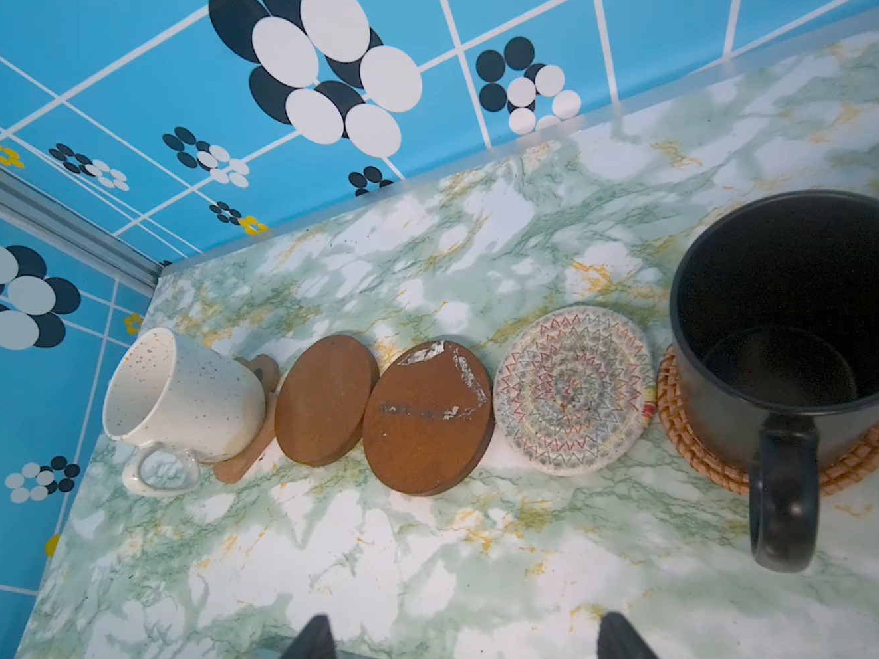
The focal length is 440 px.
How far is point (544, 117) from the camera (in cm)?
40.8
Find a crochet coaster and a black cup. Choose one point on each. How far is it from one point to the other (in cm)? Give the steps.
Crochet coaster: at (574, 400), depth ≈ 27.9 cm
Black cup: at (814, 319), depth ≈ 21.7 cm
Offset in the image plane ≈ 10.7 cm
Depth offset = 27.9 − 21.7 = 6.2 cm
Straight-line distance = √(offset in the image plane² + depth offset²) = √(10.7² + 6.2²) = 12.4 cm
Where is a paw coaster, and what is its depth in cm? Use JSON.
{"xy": [251, 451], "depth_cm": 40.5}
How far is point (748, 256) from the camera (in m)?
0.19
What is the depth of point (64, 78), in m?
0.43
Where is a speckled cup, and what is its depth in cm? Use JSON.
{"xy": [183, 397], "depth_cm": 34.1}
